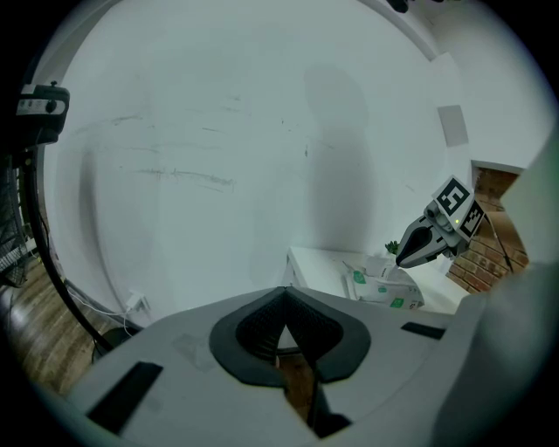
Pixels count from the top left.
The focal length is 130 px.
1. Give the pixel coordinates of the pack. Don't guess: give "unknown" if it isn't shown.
(384, 287)
